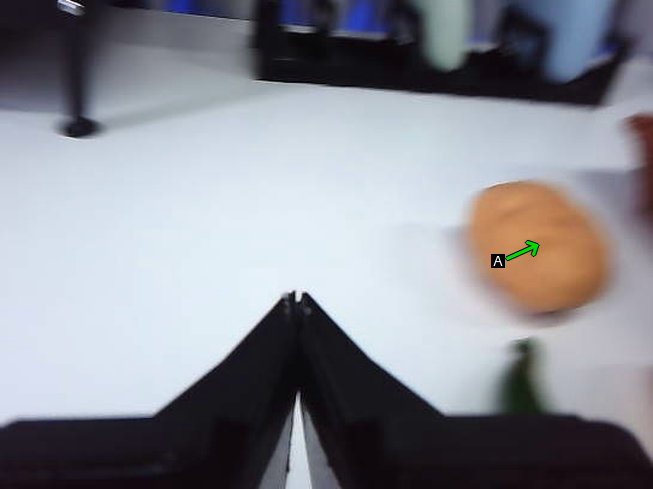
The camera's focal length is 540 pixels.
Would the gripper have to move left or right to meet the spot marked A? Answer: Right.
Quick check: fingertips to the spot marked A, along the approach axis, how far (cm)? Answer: 13.7 cm.
